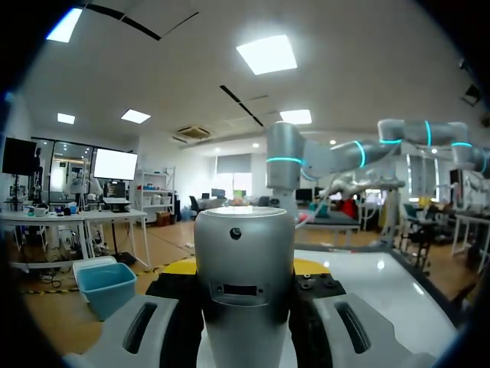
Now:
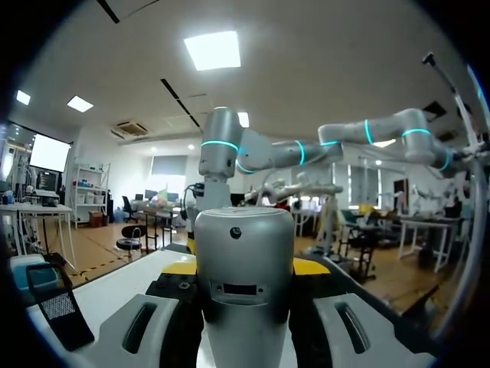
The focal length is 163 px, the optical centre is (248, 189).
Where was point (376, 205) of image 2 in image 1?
[434, 198]
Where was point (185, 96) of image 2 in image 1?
[247, 99]
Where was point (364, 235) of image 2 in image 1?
[422, 230]
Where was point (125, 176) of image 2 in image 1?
[190, 177]
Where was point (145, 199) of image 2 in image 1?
[211, 198]
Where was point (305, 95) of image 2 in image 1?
[361, 88]
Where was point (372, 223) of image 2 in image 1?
[430, 217]
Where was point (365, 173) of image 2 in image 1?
[423, 163]
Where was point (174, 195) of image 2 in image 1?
[241, 192]
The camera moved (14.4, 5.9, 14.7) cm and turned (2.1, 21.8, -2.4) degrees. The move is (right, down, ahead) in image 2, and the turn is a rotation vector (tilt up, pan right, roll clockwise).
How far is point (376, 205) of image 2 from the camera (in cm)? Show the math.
In image 1: (434, 198)
Lens distortion: too large to triangulate
Estimated depth ≈ 363.9 cm
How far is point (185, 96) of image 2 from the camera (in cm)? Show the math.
In image 1: (247, 99)
Lens distortion: too large to triangulate
Estimated depth ≈ 227.6 cm
